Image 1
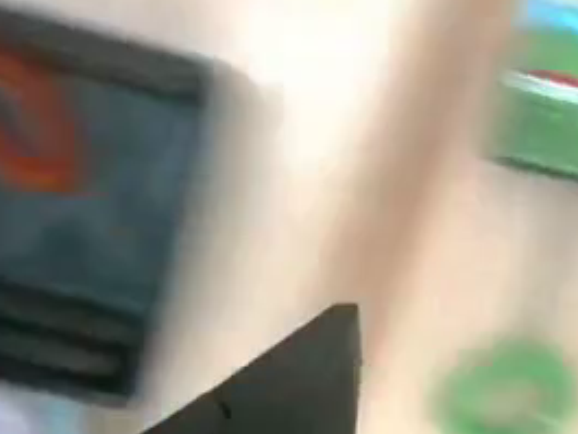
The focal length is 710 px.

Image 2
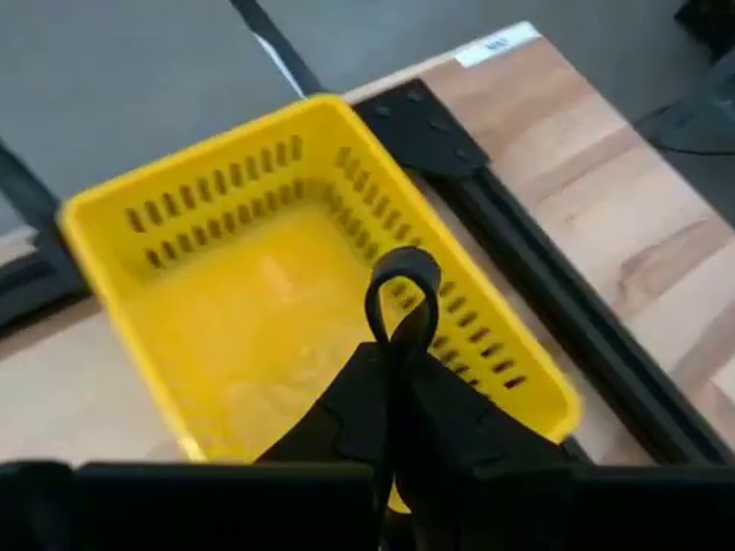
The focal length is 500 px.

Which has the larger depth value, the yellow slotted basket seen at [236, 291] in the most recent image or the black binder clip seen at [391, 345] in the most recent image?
The yellow slotted basket.
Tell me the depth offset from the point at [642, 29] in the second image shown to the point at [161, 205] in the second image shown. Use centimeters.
Approx. -153.0 centimetres.
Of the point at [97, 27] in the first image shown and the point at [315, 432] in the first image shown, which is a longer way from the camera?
The point at [97, 27] in the first image shown.
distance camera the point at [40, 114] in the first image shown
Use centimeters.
Approx. 27.6 centimetres.
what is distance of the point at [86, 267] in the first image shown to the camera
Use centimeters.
Approx. 28.1 centimetres.
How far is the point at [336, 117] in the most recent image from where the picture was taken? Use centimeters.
Approx. 20.1 centimetres.
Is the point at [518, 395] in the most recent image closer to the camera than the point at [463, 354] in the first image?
Yes.
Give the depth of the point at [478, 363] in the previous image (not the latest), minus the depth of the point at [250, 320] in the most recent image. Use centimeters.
6.1 centimetres.
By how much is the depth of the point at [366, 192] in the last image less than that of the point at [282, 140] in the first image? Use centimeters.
6.3 centimetres.
